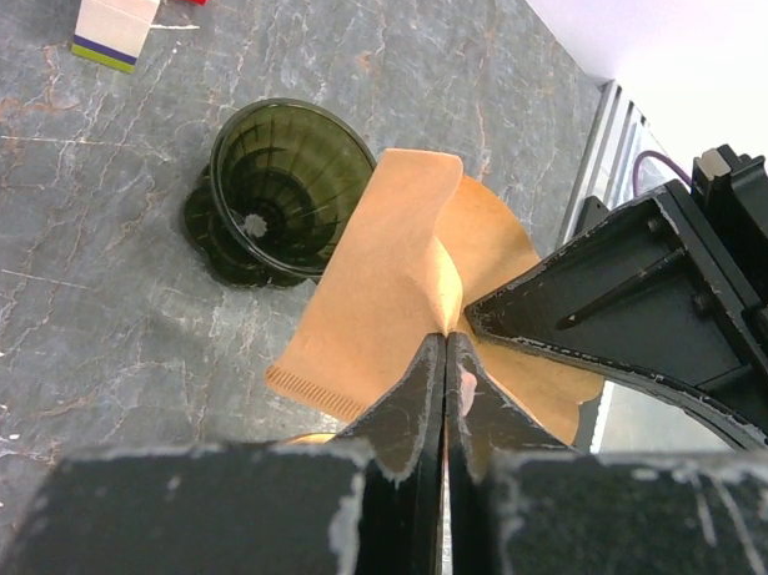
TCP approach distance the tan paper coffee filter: 3.0 cm
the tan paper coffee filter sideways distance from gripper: Left: 2.6 cm
